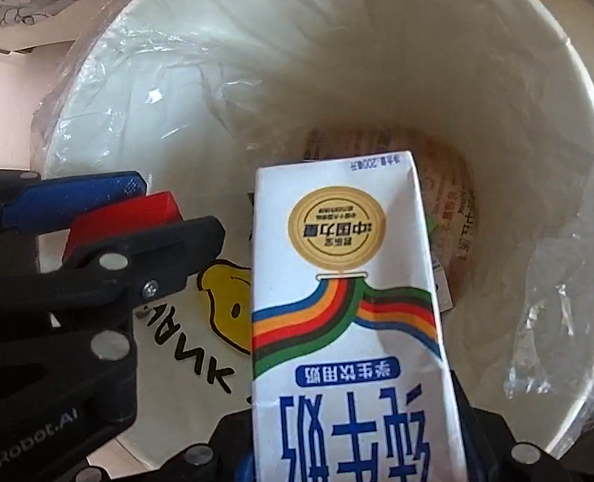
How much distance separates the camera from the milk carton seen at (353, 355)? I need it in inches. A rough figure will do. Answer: Approx. 3 in
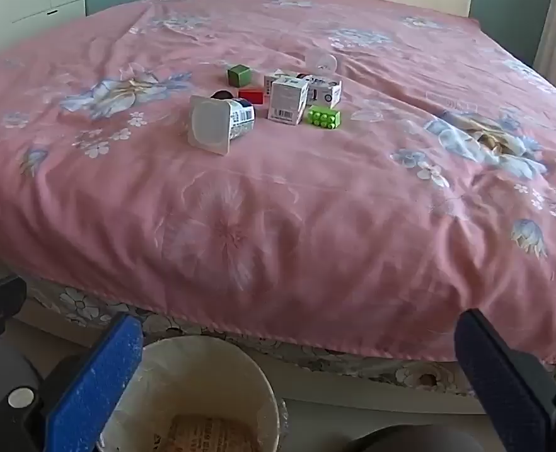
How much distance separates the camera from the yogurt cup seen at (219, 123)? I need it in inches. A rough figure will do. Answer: Approx. 17 in
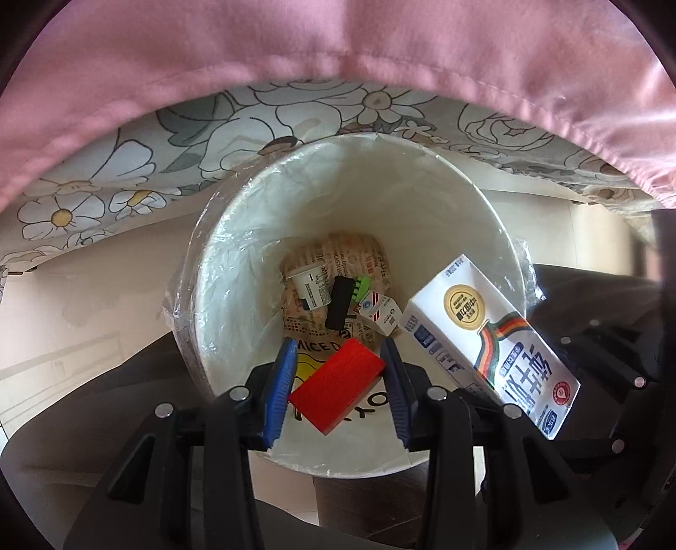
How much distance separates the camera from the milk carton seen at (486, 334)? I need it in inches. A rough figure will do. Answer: Approx. 5 in
